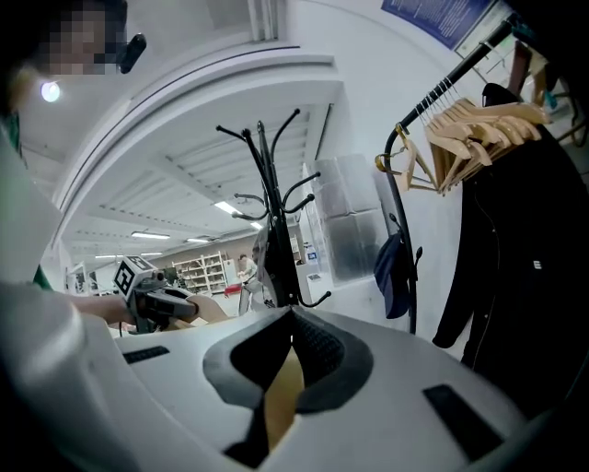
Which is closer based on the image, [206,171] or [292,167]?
[206,171]

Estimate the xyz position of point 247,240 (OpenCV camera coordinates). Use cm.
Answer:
(-193.7, 6.6, 549.5)

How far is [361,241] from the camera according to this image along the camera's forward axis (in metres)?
0.661

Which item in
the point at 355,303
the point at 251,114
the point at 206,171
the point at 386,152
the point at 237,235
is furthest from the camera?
the point at 237,235

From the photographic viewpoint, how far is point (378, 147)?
0.644m

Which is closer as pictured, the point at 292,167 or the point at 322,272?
the point at 322,272

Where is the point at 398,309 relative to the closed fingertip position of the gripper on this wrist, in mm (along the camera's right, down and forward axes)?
(341, 175, 253)

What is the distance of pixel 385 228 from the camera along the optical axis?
2.184ft

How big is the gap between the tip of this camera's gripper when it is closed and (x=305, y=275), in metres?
1.026

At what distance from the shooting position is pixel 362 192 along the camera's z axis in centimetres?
67.7

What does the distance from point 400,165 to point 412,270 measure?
0.486 metres

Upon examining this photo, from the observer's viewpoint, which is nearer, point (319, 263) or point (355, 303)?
point (355, 303)

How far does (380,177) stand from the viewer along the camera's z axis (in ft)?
2.212

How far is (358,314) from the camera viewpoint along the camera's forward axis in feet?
1.968

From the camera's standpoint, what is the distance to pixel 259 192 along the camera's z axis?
2983 millimetres

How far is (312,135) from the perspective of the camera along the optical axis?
1.471 m

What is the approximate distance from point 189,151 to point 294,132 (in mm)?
1347

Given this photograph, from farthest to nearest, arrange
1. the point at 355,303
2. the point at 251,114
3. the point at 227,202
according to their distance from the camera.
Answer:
the point at 227,202
the point at 251,114
the point at 355,303

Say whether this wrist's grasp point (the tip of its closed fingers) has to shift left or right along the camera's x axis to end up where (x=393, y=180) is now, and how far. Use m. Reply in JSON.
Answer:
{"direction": "right", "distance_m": 0.354}

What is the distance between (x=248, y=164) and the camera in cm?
195.9

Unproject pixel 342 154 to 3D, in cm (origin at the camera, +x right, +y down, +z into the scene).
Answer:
(42.6, -74.4, 108.6)

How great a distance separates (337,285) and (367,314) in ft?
0.728

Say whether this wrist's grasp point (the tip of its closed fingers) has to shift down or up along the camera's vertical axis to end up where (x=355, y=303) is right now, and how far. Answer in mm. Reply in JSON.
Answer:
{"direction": "down", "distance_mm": 261}

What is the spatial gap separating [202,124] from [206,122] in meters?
0.052

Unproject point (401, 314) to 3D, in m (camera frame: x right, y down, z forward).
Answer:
(0.365, 0.260, 0.370)

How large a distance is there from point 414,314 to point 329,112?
5.568 ft

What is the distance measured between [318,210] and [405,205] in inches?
16.89
